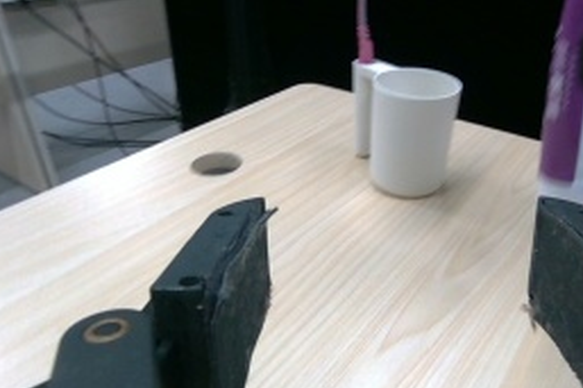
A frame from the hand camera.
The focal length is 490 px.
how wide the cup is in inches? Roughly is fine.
3 inches
